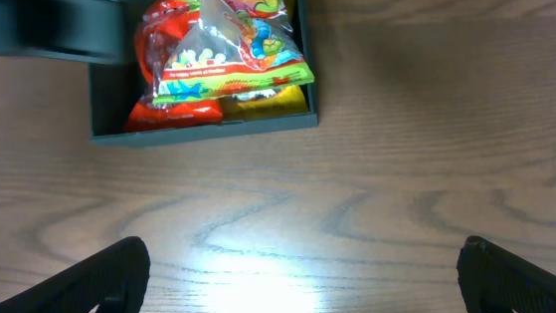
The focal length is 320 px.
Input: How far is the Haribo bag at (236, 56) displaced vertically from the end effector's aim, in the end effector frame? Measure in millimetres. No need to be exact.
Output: 28 up
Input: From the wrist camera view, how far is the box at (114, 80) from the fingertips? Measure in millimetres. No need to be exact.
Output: 302
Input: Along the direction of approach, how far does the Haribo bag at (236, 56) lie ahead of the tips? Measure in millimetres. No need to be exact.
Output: 188
